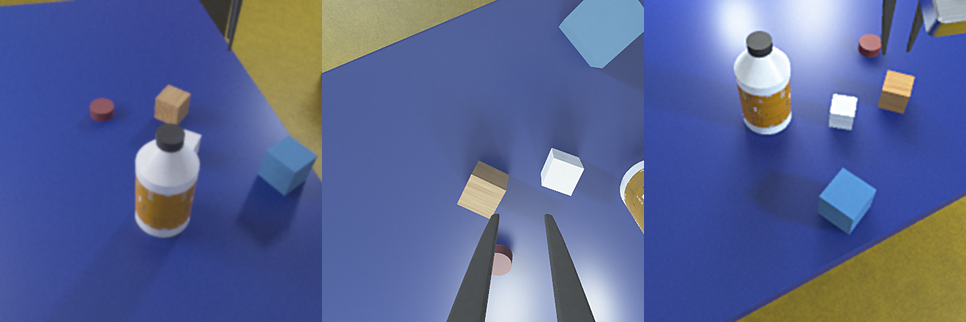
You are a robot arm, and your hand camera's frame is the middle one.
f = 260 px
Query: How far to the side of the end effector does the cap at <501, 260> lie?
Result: 1.0 in left, approximately.
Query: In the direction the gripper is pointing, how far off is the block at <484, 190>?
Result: 4.9 in from the fingertips.
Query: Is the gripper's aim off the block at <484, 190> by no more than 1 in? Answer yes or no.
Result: No.
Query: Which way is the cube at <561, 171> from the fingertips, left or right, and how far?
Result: Around 1.5 in right.
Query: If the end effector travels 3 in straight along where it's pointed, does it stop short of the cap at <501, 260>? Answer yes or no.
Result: Yes.
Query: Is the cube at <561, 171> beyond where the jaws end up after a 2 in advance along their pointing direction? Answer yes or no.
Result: Yes.
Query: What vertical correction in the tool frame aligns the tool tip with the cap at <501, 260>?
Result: It's 6.3 in down.
